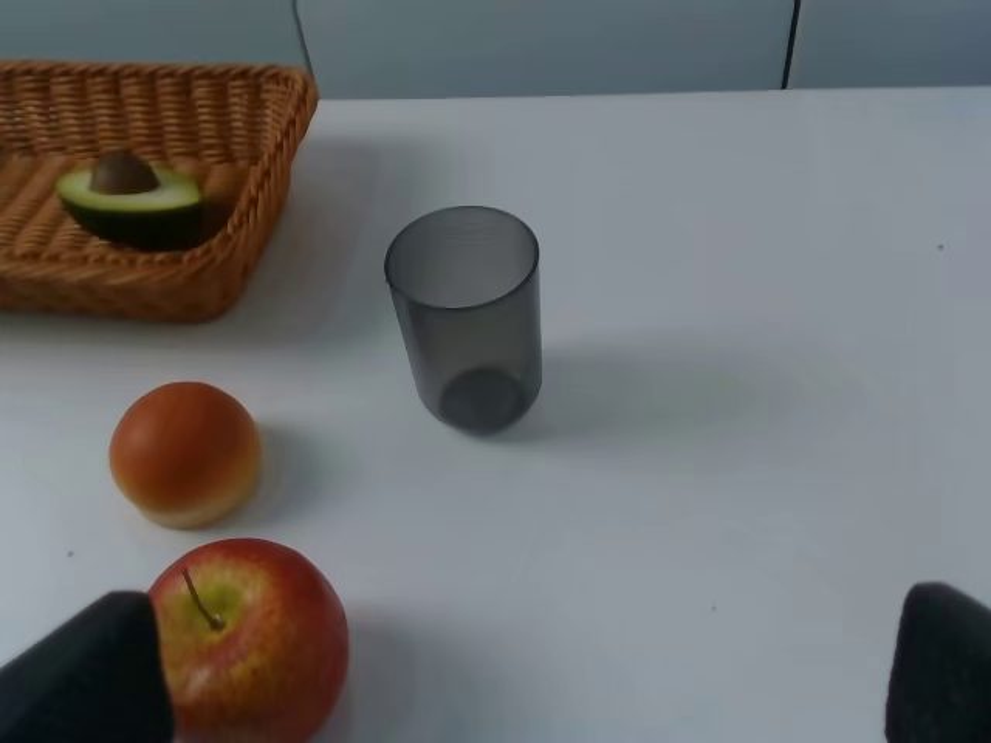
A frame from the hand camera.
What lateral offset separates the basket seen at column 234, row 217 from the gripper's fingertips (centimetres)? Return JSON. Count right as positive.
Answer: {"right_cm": -14}
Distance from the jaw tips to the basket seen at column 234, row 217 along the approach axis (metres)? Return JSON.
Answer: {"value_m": 0.39}
